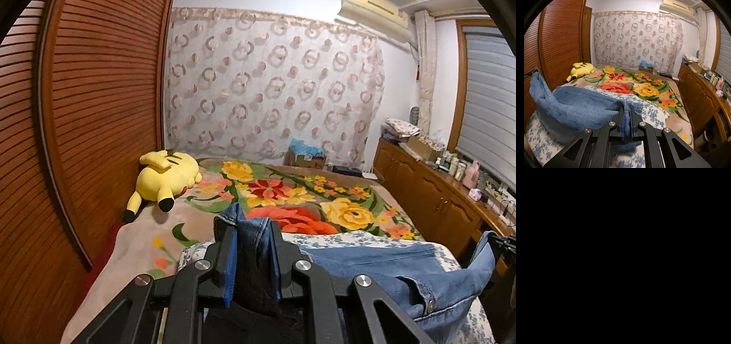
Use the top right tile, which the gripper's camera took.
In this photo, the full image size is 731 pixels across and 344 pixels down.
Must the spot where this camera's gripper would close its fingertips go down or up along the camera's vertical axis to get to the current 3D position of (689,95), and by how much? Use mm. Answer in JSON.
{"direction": "down", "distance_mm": 67}

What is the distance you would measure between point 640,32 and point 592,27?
4.018 feet

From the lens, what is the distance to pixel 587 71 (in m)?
0.962

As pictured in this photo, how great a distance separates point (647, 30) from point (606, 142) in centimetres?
193.0

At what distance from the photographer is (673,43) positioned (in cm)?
137.4

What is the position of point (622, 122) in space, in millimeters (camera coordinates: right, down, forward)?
(-4, 36, 85)

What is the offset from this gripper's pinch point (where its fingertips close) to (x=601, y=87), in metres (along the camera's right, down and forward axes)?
(-0.245, -0.057, 0.668)

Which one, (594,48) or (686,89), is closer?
(686,89)

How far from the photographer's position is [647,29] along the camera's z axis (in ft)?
4.530

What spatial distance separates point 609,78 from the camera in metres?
0.980

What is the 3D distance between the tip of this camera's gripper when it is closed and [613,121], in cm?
4.7

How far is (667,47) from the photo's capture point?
1.466 metres

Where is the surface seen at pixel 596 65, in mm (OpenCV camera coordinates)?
(-498, -403, 1270)

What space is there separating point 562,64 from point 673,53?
2.024 metres

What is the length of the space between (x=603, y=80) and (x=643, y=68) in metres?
0.996

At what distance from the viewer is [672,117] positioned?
56.6 cm

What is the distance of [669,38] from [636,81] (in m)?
1.340

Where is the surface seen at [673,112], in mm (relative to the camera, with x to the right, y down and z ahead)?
(408, 201, 609)

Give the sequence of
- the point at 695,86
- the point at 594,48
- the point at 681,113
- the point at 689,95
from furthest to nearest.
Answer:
1. the point at 594,48
2. the point at 689,95
3. the point at 695,86
4. the point at 681,113

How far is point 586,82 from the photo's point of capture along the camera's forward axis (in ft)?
2.676

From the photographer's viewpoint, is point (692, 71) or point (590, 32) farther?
point (590, 32)

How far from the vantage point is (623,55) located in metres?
1.812

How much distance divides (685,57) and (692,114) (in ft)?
3.869

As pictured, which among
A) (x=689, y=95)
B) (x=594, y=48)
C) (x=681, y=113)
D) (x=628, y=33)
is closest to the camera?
(x=681, y=113)

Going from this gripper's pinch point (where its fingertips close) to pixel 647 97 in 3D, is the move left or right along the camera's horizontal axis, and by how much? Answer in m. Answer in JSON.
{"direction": "right", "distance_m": 0.192}

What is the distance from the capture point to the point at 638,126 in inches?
3.13

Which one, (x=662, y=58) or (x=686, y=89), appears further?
(x=662, y=58)
